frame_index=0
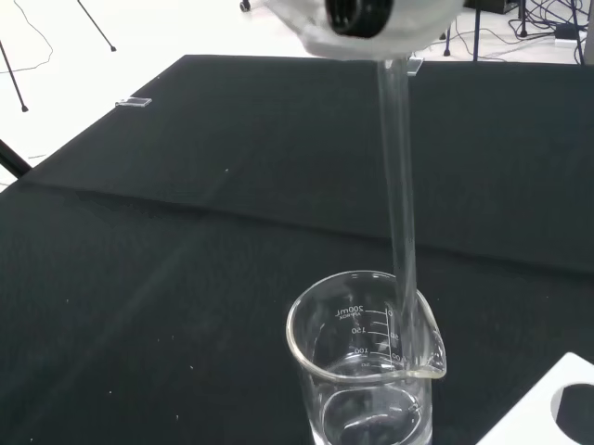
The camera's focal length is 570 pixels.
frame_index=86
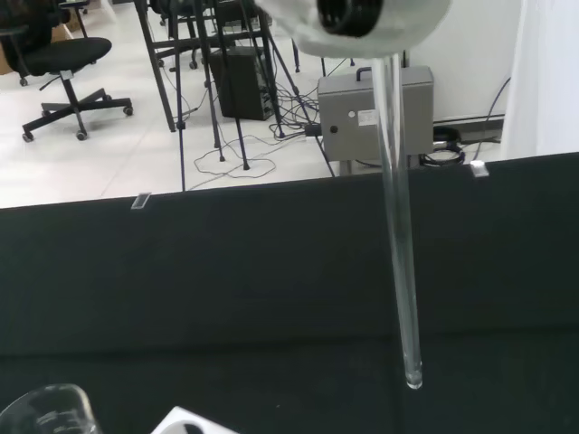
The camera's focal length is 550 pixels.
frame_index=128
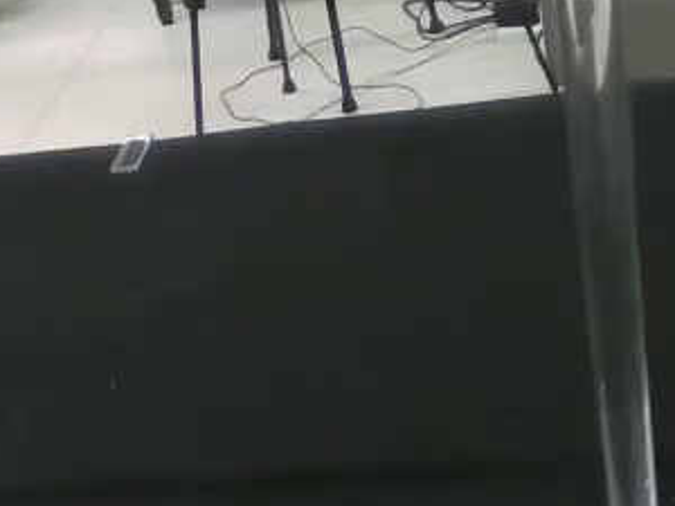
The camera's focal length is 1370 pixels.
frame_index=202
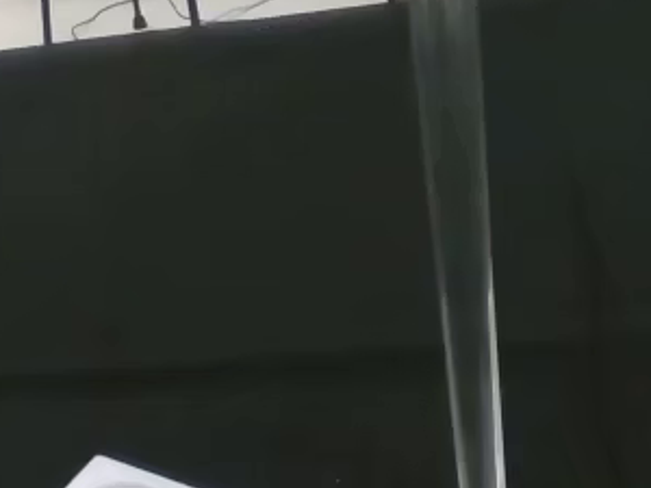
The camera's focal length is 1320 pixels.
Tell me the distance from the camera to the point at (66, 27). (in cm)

The camera is 270.8 centimetres from the point at (66, 27).

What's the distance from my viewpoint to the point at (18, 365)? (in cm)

Its depth is about 55.8 centimetres.

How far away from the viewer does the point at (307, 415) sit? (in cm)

51.0 centimetres, roughly.

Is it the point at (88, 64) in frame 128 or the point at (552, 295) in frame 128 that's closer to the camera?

That's the point at (552, 295) in frame 128.

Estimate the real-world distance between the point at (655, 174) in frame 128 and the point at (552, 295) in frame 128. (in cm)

They're about 12.3 centimetres apart.

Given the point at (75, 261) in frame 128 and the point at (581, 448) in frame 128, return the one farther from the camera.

The point at (75, 261) in frame 128 is farther.

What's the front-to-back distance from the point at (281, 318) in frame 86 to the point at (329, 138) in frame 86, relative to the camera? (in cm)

Just about 170.2 centimetres.

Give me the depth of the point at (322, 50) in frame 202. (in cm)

It's about 78.1 centimetres away.

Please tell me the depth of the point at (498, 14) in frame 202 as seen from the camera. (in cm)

About 79.0 centimetres from the camera.

